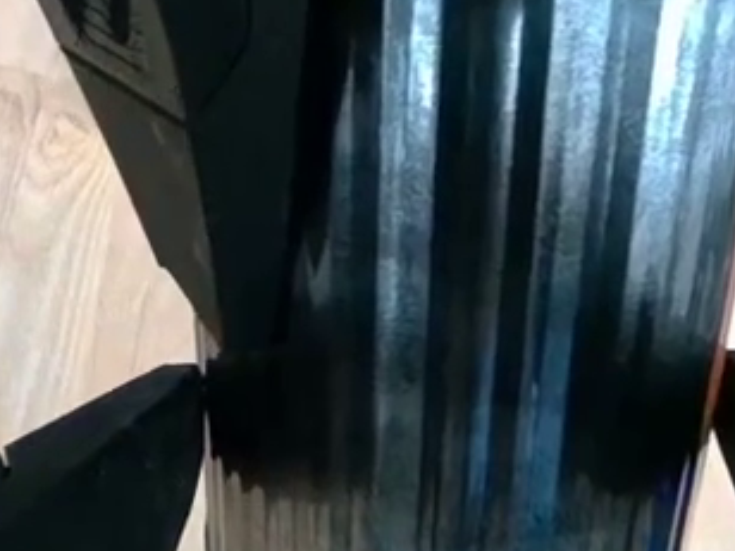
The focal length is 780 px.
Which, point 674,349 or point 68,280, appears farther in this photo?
point 68,280

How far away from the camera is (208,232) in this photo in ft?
0.245

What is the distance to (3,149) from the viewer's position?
39.2 cm

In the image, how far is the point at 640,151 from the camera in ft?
0.249

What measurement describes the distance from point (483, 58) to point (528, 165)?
0.011m

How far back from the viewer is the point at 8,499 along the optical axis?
0.214 feet

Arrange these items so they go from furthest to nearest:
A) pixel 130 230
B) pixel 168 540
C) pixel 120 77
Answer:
pixel 130 230 → pixel 168 540 → pixel 120 77

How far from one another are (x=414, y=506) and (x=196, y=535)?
0.262 m

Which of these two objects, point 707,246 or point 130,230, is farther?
point 130,230

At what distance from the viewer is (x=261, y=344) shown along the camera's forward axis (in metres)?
0.088

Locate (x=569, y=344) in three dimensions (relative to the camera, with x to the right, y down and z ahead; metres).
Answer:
(0.021, 0.007, 0.081)

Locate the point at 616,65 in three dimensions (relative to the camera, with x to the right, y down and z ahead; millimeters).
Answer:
(24, -20, 72)

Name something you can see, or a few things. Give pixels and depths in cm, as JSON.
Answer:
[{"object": "curved wall", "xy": [242, 413], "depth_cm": 9.6}]

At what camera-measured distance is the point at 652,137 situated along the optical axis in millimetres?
76

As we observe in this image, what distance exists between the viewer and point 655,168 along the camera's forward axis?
77mm

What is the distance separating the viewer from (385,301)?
3.19 inches
